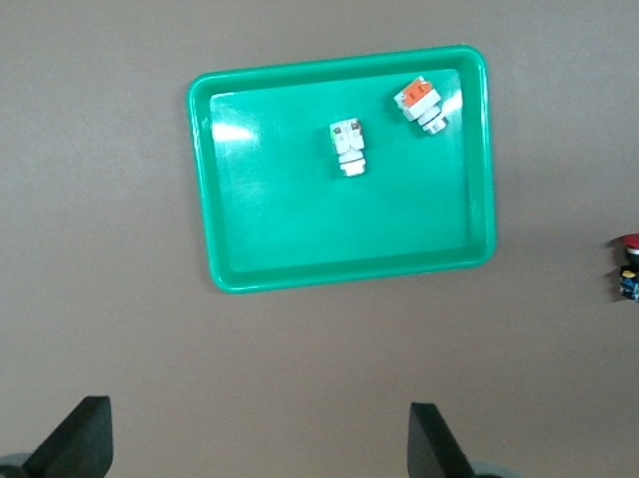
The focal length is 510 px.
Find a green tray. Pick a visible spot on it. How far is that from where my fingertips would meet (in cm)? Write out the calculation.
Where the fingertips would meet: at (260, 432), depth ≈ 16.4 cm
Green tray: at (224, 270), depth ≈ 60.4 cm
Ahead = object depth − fingertip depth = 60.4 − 16.4 = 44.0 cm
Right of the fingertips ≈ -7.0 cm
Down from the fingertips ≈ -2.8 cm
Straight-line distance = √(ahead² + right² + down²) = √(44.0² + (-7.0)² + (-2.8)²) = 44.6 cm
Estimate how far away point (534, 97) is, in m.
0.594
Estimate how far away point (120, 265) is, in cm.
61.2
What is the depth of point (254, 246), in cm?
61.4
